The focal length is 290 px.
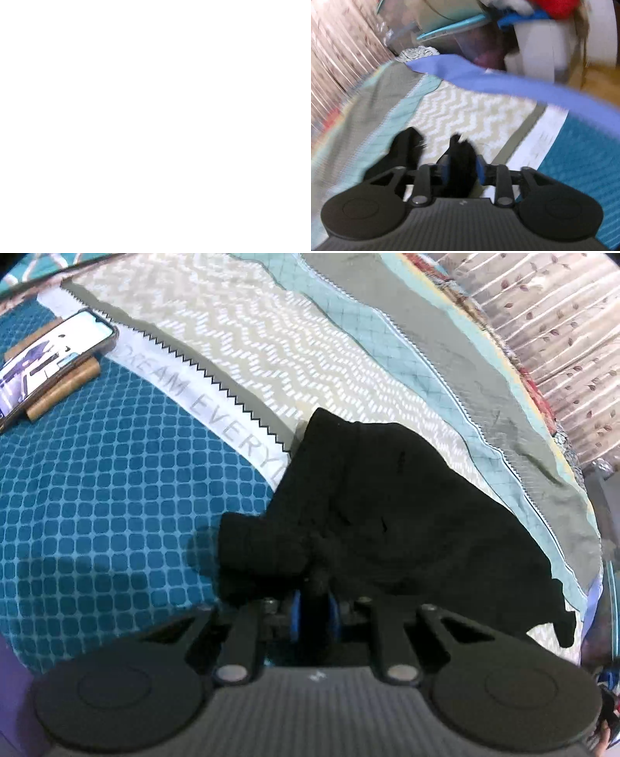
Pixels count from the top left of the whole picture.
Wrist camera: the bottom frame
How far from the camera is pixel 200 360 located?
0.217m

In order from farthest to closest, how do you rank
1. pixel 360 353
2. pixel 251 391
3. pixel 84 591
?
pixel 360 353, pixel 251 391, pixel 84 591

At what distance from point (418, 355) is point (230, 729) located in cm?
53.5

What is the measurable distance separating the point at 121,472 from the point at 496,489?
57.6 cm

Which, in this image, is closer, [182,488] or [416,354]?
[182,488]

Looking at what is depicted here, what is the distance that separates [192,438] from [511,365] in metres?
0.894

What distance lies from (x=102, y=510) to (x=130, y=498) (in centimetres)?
2.2

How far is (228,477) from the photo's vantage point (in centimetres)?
19.8

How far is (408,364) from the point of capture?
1.383 feet

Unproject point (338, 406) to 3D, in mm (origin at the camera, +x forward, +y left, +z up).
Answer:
(299, -24, 125)

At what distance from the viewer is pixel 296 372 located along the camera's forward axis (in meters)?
0.284

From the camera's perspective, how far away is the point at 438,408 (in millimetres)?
443

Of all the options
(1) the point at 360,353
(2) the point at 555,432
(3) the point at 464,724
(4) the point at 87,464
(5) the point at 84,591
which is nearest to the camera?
(3) the point at 464,724

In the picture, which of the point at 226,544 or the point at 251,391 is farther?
the point at 251,391

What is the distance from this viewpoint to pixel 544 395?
93.4 cm

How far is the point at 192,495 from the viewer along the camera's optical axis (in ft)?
0.596

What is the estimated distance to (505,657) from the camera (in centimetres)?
5.7

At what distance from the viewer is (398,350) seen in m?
0.414

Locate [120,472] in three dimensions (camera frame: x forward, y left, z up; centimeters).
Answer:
(16.0, 13.3, 3.2)

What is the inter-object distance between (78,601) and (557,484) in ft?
2.878

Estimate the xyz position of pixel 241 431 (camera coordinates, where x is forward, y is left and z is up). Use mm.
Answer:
(217, 60, 71)

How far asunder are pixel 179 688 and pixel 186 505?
148mm

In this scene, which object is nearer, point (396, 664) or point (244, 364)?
point (396, 664)
